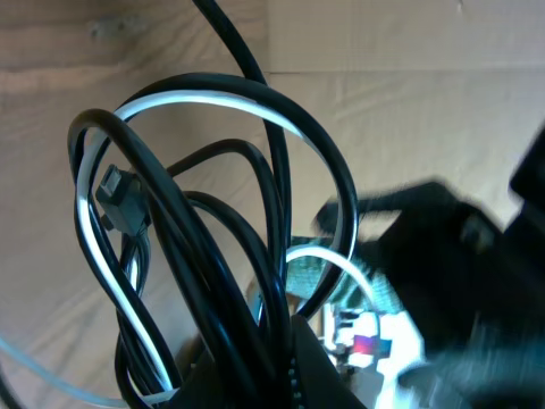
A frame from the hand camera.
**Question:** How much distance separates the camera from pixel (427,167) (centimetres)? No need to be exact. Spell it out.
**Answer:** eighty-two centimetres

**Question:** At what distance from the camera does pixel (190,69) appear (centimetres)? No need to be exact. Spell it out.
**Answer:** forty-seven centimetres

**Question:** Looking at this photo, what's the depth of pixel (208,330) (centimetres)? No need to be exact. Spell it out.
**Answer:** seven centimetres

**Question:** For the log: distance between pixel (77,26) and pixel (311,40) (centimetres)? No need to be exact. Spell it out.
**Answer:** fifty-eight centimetres

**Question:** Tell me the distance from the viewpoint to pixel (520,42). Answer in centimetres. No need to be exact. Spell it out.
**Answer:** sixty-eight centimetres

